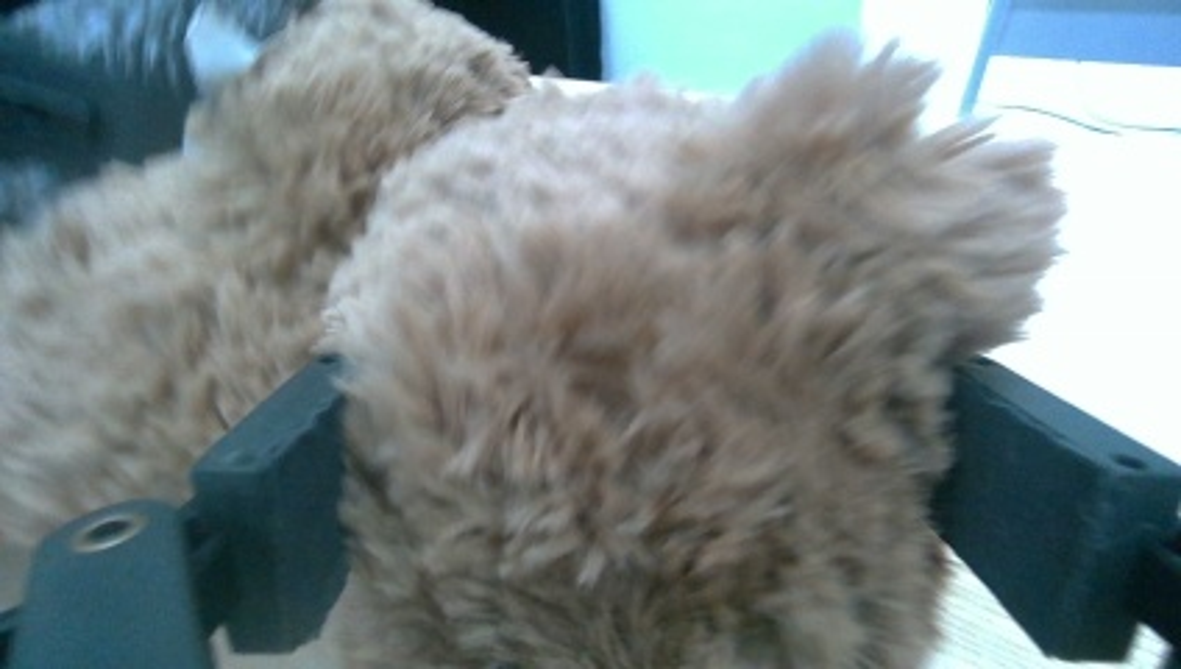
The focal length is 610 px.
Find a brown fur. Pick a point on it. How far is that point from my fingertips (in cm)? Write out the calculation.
Where the fingertips would meet: at (637, 369), depth ≈ 11.2 cm
Brown fur: at (669, 291), depth ≈ 7.6 cm
Ahead = object depth - fingertip depth = 7.6 - 11.2 = -3.6 cm
Right of the fingertips ≈ 0.1 cm
Down from the fingertips ≈ -1.2 cm
Distance = sqrt(ahead^2 + right^2 + down^2) = sqrt((-3.6)^2 + 0.1^2 + (-1.2)^2) = 3.8 cm
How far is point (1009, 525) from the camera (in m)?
0.073
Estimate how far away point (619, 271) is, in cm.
7.6
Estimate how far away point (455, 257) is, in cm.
8.0
